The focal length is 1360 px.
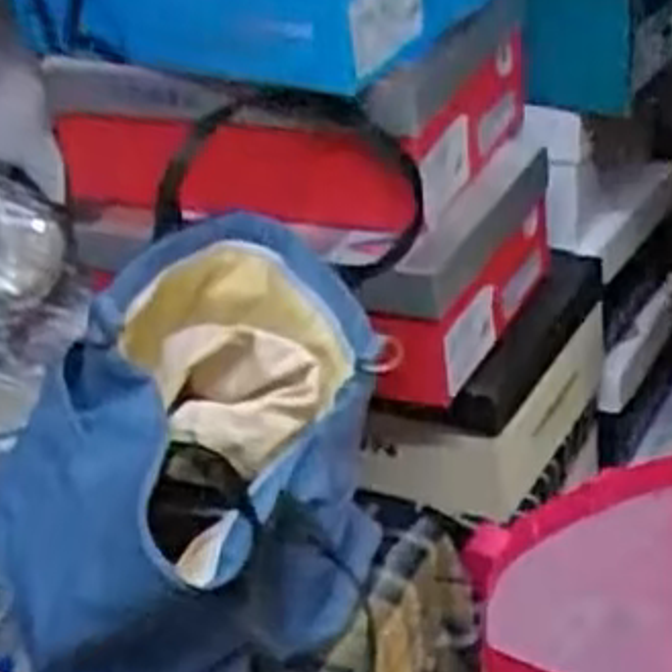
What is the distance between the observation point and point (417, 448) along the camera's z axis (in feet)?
3.428

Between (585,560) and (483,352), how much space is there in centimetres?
16.7

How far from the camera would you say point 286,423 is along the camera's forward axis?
77.0 centimetres

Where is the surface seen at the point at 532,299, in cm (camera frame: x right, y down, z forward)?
(15.1, -2.8, 106.1)

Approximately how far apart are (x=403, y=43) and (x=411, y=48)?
1.1cm

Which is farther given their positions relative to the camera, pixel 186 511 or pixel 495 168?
pixel 495 168

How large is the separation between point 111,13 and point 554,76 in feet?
1.104

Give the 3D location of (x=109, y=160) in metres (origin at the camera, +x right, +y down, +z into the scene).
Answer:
(-0.175, -0.135, 1.064)

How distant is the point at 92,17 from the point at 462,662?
1.783 feet

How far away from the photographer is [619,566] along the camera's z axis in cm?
96.2

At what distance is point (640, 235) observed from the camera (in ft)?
3.989

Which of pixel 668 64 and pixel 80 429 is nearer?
pixel 80 429

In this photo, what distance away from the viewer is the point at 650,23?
1064 millimetres

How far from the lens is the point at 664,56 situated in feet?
3.524

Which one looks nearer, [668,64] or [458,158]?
[458,158]

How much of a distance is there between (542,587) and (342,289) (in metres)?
0.283

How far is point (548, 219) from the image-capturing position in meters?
1.112

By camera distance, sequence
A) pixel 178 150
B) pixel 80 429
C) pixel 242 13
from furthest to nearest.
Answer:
pixel 178 150 > pixel 242 13 > pixel 80 429

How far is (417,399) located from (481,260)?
0.391ft

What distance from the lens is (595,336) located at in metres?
1.123

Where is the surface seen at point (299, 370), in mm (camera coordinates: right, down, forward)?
(-21, 20, 784)

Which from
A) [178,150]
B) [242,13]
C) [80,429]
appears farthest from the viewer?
[178,150]

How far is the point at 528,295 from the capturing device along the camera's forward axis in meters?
1.048
